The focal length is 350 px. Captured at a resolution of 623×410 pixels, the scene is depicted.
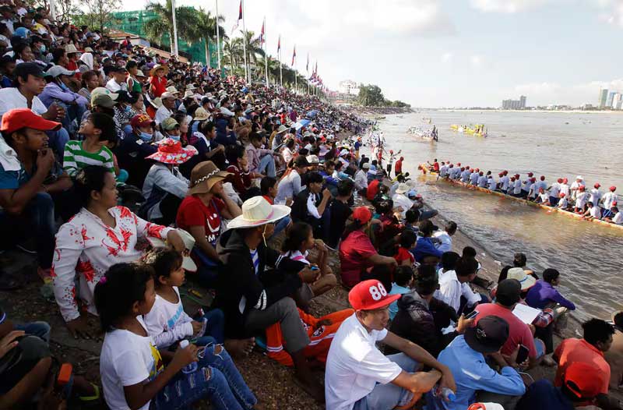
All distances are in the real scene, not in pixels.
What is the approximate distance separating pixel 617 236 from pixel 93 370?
1817cm

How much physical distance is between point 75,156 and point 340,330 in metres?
3.17

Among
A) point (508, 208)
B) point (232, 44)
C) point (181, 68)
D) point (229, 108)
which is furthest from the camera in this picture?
point (232, 44)

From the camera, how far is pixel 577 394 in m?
2.86

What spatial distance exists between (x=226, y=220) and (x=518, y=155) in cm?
4310

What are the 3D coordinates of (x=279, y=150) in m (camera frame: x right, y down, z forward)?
(-0.98, -1.65, 10.70)

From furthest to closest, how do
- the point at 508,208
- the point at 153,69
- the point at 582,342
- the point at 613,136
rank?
the point at 613,136 > the point at 508,208 > the point at 153,69 > the point at 582,342

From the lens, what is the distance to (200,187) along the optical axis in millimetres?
3904

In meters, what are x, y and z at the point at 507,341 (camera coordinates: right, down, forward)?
(2.11, 1.47, 3.79)

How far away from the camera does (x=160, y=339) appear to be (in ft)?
9.02

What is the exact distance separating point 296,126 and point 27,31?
9.00 meters

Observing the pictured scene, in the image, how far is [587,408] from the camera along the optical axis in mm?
3055

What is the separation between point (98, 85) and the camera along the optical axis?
25.1ft

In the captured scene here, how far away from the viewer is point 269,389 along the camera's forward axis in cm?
341

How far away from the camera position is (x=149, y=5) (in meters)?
35.2

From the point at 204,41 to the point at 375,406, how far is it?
160ft

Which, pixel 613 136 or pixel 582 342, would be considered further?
pixel 613 136

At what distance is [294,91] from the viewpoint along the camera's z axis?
76.9 meters

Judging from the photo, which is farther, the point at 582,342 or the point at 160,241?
the point at 582,342

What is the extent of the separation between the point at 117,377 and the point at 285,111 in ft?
81.3

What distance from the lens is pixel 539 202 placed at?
18.2 m

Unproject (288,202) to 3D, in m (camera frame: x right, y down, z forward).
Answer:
(-0.45, -0.05, 6.92)
